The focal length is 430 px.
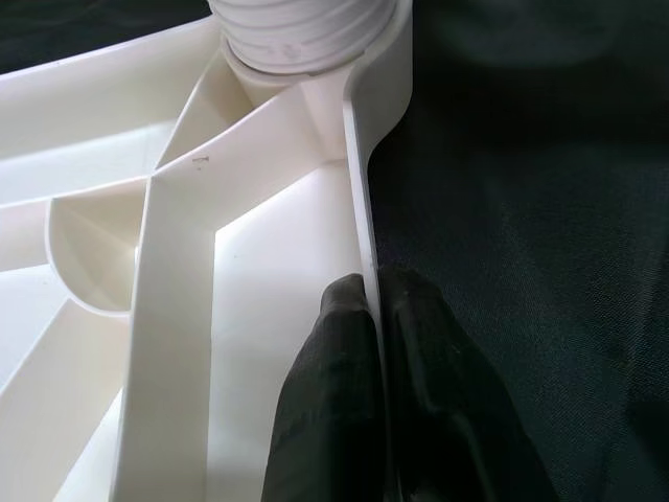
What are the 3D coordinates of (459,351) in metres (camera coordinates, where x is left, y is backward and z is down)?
(-0.019, -0.065, 0.015)

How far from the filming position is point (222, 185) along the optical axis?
139 millimetres

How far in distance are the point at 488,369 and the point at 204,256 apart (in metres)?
0.105

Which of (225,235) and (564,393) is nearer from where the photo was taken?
(564,393)

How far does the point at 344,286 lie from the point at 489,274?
0.054m

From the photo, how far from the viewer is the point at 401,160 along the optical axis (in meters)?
0.136

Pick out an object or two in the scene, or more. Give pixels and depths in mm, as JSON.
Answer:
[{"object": "threaded corner socket", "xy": [307, 31], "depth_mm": 105}]

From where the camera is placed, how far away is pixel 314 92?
120 millimetres

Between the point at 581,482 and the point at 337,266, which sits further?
the point at 337,266

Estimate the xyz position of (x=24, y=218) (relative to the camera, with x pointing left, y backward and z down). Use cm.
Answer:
(10.4, -14.1, -1.1)

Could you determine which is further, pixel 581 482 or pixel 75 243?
pixel 75 243

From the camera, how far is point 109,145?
18.8 cm

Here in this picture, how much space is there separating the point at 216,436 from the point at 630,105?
5.99 inches

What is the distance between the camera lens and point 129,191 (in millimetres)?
134

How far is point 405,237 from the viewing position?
0.415ft

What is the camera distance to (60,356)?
0.120m

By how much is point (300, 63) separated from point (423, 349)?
3.30 inches

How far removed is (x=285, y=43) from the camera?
0.356 feet
